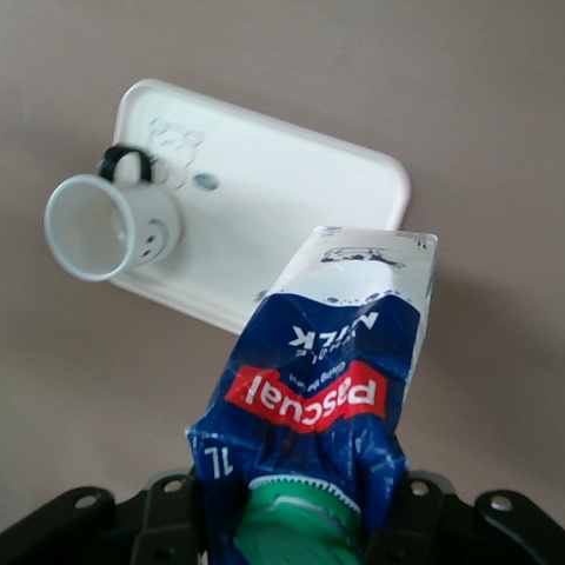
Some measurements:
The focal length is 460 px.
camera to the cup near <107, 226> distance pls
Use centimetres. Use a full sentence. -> The distance from the camera to the cup near <107, 226> is 47.3 centimetres.
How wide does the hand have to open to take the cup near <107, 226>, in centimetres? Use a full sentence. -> The cup near <107, 226> has a width of 12.0 centimetres.
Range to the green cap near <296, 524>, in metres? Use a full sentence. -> In camera coordinates, the green cap near <296, 524> has a depth of 0.103 metres.
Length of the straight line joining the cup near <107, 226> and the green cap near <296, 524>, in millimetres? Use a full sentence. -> The green cap near <296, 524> lies at a distance from the cup near <107, 226> of about 452 millimetres.
